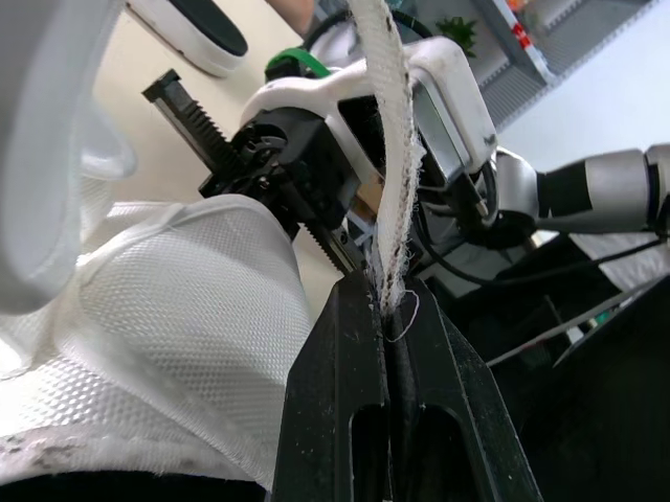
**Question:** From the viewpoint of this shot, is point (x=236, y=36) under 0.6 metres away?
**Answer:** yes

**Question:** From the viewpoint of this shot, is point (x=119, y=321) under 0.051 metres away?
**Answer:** no

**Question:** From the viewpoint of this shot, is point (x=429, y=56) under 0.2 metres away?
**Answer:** yes

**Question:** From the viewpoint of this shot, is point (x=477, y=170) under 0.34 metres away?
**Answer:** yes

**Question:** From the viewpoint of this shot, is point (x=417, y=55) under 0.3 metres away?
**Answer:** yes

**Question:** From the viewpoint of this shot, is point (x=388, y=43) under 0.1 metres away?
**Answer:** yes

